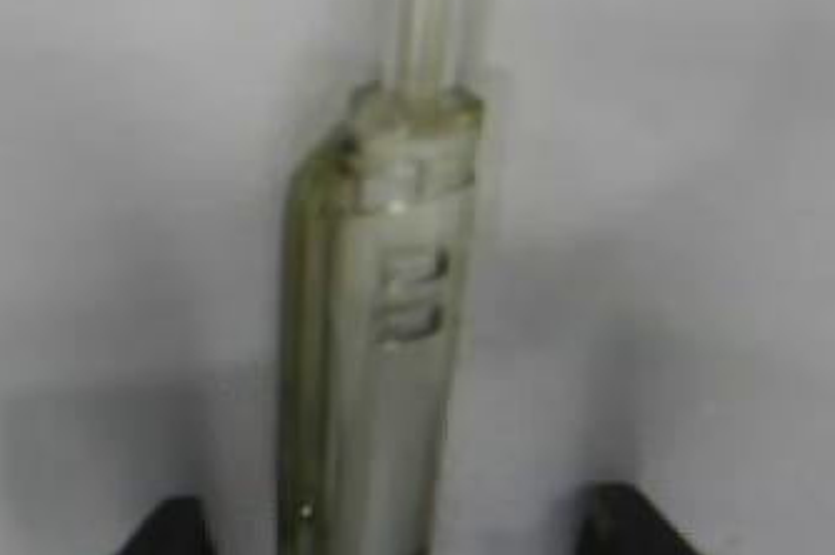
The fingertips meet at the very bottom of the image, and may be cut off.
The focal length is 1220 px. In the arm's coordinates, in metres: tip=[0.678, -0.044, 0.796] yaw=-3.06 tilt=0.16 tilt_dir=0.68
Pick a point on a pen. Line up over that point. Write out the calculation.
Pen: pixel (376, 471)
Where the gripper would land: (388, 530)
Gap right in the image ≈ 0.000 m
Gap up in the image ≈ 0.014 m
Image right, in the arm's axes = (cos(yaw), sin(yaw)) = (cos(-3.06), sin(-3.06)) = (-0.997, -0.082)
Image up, in the arm's axes = (-sin(yaw), cos(yaw)) = (0.082, -0.997)
Move = gap right · image right + gap up · image up = 0.000 · (-0.997, -0.082) + 0.014 · (0.082, -0.997) = (0.001, -0.014) m
New position = tip + move = (0.678, -0.044) + (0.001, -0.014) = (0.679, -0.058) m
Length of the move = √(0.001² + (-0.014)²) = 0.014 m
Lined up to begin with (within 0.02 m)? 0.014 < 0.02, so yes
